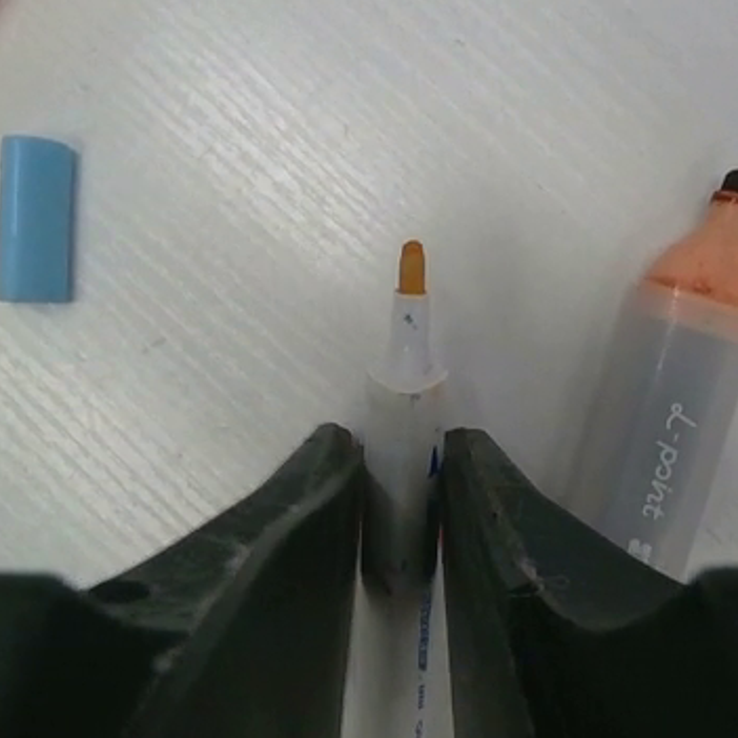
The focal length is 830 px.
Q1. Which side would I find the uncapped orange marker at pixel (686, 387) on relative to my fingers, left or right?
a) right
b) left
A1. a

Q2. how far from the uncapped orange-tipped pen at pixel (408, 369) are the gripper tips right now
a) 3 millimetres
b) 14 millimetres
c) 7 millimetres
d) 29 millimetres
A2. d

